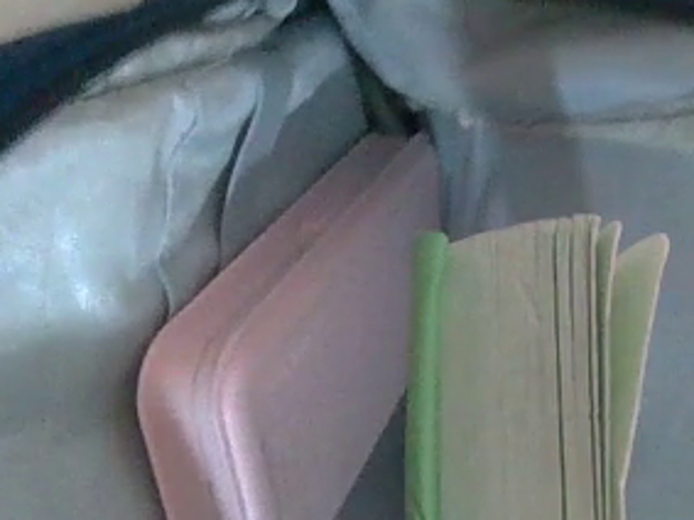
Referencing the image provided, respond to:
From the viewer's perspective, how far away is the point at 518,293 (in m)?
0.066

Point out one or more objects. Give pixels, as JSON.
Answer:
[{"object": "pink pencil case", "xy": [283, 413]}]

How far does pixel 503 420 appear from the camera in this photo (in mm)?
64

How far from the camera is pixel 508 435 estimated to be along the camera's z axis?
64 mm

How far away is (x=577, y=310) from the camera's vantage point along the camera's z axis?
6.4 centimetres
